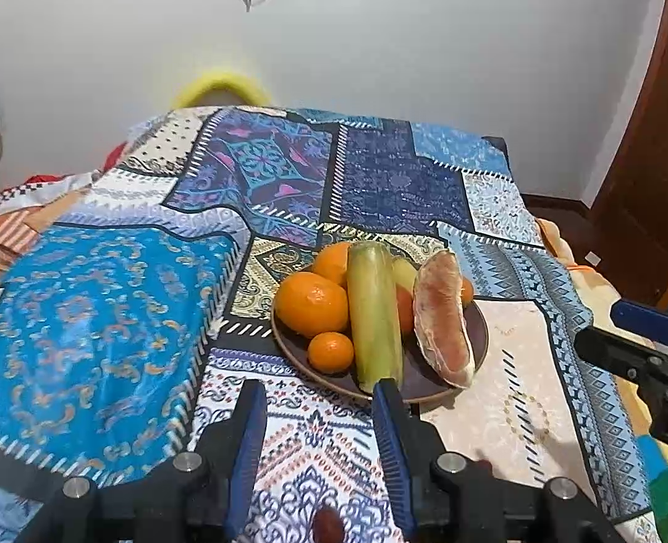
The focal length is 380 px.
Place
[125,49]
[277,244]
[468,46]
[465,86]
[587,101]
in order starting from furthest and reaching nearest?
[587,101] > [465,86] > [468,46] > [125,49] > [277,244]

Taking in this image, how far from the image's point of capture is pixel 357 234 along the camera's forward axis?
1.521 ft

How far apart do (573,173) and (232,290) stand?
7.249 feet

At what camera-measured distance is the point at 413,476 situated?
0.241ft

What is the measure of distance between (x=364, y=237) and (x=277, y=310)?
20.2cm

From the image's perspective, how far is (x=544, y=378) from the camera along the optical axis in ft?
1.056

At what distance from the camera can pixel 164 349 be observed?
0.884 ft

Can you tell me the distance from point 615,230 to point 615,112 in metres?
0.693

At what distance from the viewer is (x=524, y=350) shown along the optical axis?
0.342 meters

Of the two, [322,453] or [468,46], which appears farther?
[468,46]

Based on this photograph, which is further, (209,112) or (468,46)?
(468,46)

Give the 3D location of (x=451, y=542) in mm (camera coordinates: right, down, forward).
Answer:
(23, 50, 55)

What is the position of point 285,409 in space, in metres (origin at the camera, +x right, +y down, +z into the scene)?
(-0.035, 0.099, 0.261)

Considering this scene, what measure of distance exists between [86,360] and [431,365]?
263 mm

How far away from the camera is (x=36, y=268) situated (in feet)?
0.900

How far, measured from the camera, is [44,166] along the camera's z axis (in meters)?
1.106

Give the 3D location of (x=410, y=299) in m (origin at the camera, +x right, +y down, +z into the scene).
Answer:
(0.063, 0.023, 0.310)

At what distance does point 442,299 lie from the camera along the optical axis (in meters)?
0.283

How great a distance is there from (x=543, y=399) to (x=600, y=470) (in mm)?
95

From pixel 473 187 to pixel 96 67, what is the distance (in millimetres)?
1226

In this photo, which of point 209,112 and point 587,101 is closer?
point 209,112

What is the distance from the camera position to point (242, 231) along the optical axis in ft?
1.282

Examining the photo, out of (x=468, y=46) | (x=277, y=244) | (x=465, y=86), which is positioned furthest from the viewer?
(x=465, y=86)
